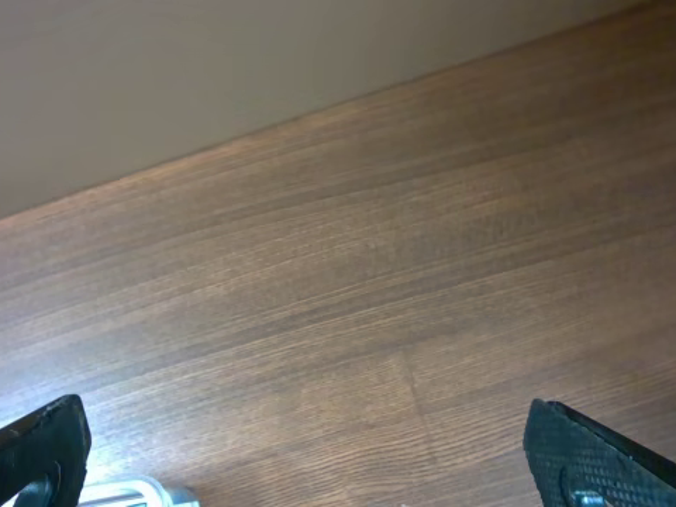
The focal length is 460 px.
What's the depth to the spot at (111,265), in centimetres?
46.3 cm

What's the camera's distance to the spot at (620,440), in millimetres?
74 mm

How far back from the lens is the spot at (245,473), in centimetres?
37.0 cm

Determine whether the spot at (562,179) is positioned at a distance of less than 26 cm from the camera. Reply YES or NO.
NO

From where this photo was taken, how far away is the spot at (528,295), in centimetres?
41.4 cm

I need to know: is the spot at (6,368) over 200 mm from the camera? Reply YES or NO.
YES

